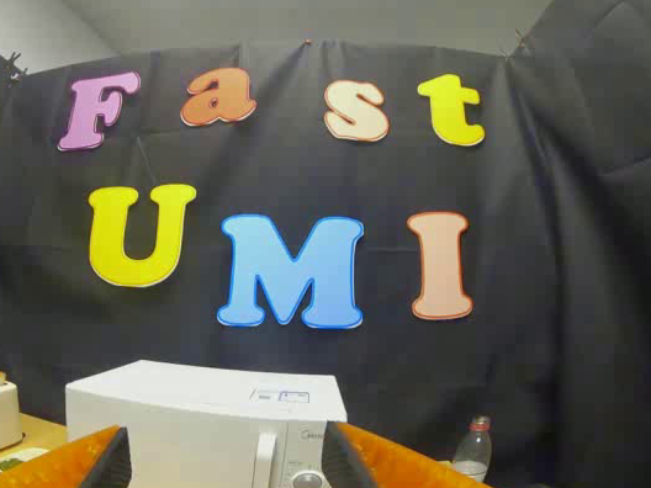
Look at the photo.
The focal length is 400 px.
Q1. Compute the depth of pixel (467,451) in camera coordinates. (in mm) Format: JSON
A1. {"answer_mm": 497}

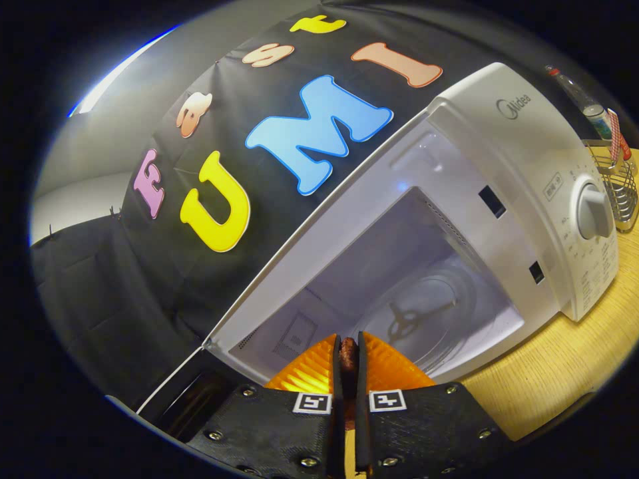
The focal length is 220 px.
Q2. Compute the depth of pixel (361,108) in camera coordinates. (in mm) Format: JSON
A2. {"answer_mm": 461}

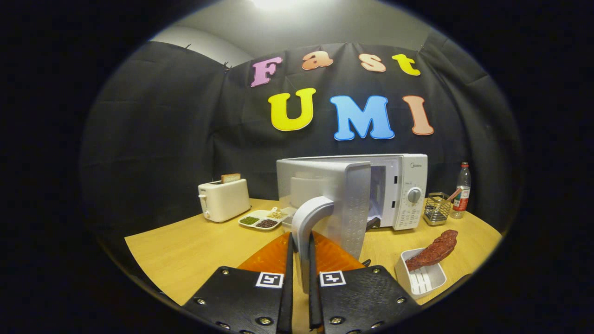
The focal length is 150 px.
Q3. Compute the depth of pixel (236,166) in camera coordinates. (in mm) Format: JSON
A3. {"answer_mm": 960}

